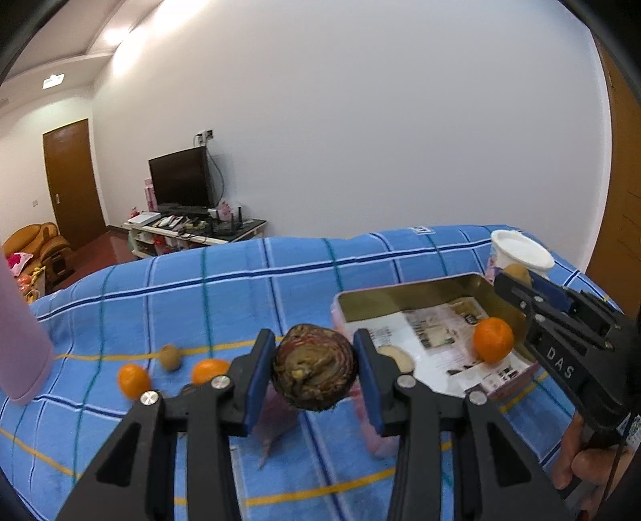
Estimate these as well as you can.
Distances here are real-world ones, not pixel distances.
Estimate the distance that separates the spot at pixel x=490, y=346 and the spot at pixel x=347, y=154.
117.6 centimetres
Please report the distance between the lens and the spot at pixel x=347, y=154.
114.3 centimetres
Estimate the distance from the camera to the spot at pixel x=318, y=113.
108.8 centimetres
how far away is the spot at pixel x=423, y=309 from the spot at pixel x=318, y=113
120.6 centimetres
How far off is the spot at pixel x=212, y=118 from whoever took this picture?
133.8 centimetres
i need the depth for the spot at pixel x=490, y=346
18.8 centimetres
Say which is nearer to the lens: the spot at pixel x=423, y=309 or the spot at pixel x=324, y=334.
the spot at pixel x=324, y=334
